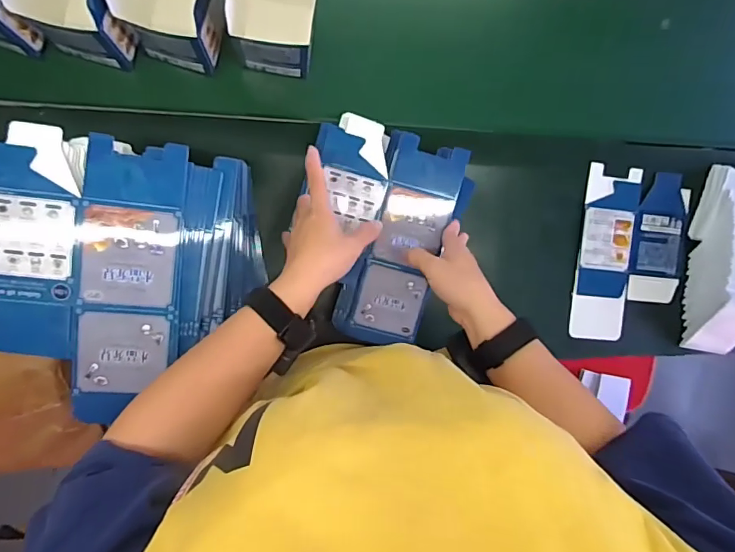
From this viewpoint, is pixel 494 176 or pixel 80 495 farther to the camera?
pixel 494 176

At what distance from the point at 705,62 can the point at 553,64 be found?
9.12 inches

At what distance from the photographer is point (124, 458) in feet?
1.06

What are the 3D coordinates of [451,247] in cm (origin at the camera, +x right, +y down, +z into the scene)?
(8.7, -2.9, 49.1)

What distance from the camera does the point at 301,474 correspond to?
0.25m

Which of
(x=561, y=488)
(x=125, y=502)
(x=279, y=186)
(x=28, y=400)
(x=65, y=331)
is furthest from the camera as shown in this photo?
(x=279, y=186)

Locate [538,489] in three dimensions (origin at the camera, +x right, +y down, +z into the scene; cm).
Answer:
(8.6, 10.7, 23.9)

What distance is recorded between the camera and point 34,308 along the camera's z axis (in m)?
0.40

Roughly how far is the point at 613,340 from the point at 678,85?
366 mm

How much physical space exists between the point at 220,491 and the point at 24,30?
52.3 centimetres

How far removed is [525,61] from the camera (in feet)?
2.04

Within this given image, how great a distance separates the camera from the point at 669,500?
0.29 m

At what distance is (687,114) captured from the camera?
2.182ft

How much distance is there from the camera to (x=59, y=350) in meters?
0.41

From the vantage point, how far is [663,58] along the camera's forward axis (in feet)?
2.13

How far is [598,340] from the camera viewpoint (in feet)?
2.16

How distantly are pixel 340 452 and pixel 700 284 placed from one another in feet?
2.02

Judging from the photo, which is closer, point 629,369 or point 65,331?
point 65,331

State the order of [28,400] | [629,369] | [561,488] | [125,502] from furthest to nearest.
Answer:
[629,369] > [28,400] > [125,502] > [561,488]

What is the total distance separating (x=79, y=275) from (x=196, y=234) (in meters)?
0.10

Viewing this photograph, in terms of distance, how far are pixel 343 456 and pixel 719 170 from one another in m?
0.67

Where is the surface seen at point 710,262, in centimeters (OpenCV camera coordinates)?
(46.0, -1.8, 63.8)
